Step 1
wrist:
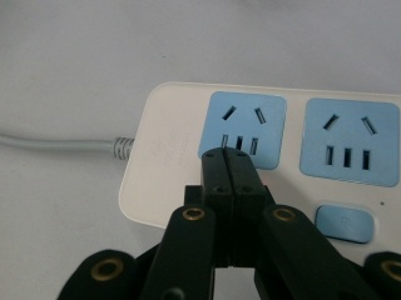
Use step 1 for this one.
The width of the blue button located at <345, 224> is 1 centimeter.
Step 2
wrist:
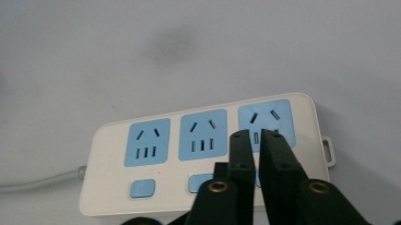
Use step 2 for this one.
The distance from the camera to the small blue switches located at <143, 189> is 15 centimeters.
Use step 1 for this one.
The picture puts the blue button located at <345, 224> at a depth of 10 centimeters.
